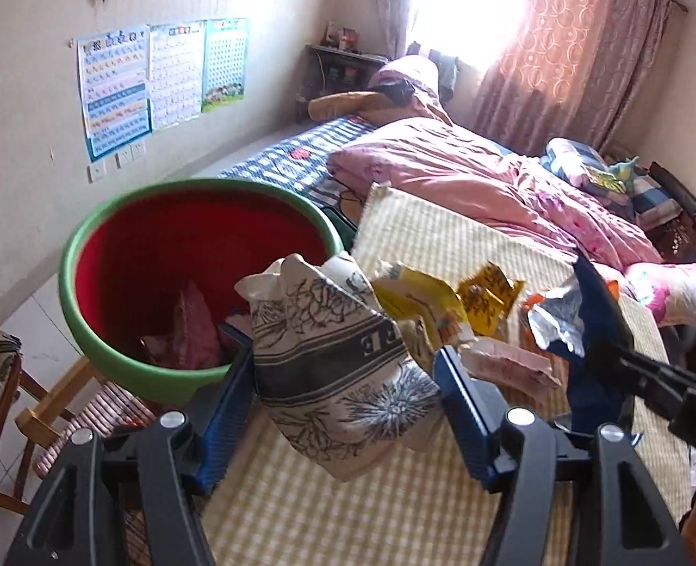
From the viewpoint of this photo, the point at (293, 34) is 2.0 meters away.
From the viewpoint of this photo, the point at (129, 188) is 1.4 meters away.
From the viewpoint of this photo, the point at (625, 149) is 1.9 meters away.
From the viewpoint of this photo, the point at (514, 151) is 2.5 meters away.
From the viewpoint of this photo, the point at (308, 442) is 0.1 meters away.
From the viewpoint of this photo, the point at (265, 18) is 1.7 meters away.
The point at (629, 207) sits 1.3 meters from the camera.
The distance of the point at (625, 149) from the point at (308, 442) is about 3.1 meters.
